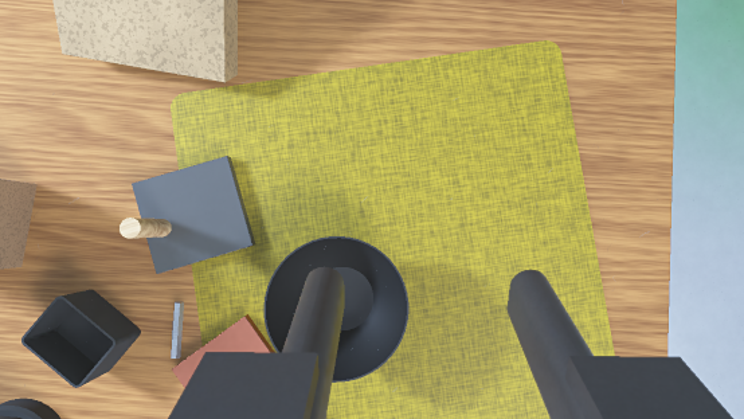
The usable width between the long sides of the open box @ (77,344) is 2.0 inches.
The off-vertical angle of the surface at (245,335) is 90°.
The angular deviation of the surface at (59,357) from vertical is 0°.
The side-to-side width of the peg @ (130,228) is 0.7 inches.
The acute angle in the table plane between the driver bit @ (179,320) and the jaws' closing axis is 88°.
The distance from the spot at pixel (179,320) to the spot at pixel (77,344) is 4.1 inches.
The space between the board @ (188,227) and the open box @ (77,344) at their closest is 2.2 inches.
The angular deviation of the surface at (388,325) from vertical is 30°.
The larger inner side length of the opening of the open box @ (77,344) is 2.5 inches.
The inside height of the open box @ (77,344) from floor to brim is 1.6 inches.
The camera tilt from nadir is 2°.
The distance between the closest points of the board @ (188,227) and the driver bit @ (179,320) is 1.2 inches.
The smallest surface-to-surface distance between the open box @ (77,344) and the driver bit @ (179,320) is 1.3 inches.
